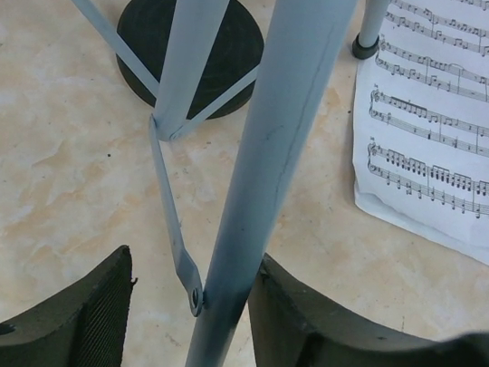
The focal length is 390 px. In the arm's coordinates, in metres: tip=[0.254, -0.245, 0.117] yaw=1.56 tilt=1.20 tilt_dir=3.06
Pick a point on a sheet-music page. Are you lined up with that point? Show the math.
Sheet-music page: pixel (461, 101)
Where the gripper would land, going straight down: (189, 256)
Error right in the picture ≈ 0.257 m
Error up in the picture ≈ 0.163 m
Picture right, in the arm's axes = (cos(yaw), sin(yaw)) = (cos(1.56), sin(1.56)) = (0.011, 1.000)
Picture up, in the arm's axes = (-sin(yaw), cos(yaw)) = (-1.000, 0.011)
Move = error right × picture right + error up × picture up = 0.257 × (0.011, 1.000) + 0.163 × (-1.000, 0.011) = (-0.160, 0.259) m
New position = tip + move = (0.254, -0.245) + (-0.160, 0.259) = (0.094, 0.014) m
Distance to move = √((-0.160)² + 0.259²) = 0.304 m
Lined up (within 0.02 m)? 0.304 ≥ 0.02, so no
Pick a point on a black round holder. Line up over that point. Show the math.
Black round holder: pixel (144, 26)
Where the gripper would land, going straight down: (189, 256)
Error right in the picture ≈ -0.018 m
Error up in the picture ≈ 0.177 m
Picture right, in the arm's axes = (cos(yaw), sin(yaw)) = (cos(1.56), sin(1.56)) = (0.011, 1.000)
Picture up, in the arm's axes = (-sin(yaw), cos(yaw)) = (-1.000, 0.011)
Move = error right × picture right + error up × picture up = -0.018 × (0.011, 1.000) + 0.177 × (-1.000, 0.011) = (-0.177, -0.016) m
New position = tip + move = (0.254, -0.245) + (-0.177, -0.016) = (0.077, -0.261) m
Distance to move = √((-0.177)² + (-0.016)²) = 0.178 m
Lined up to begin with (within 0.02 m)? 0.178 ≥ 0.02, so no
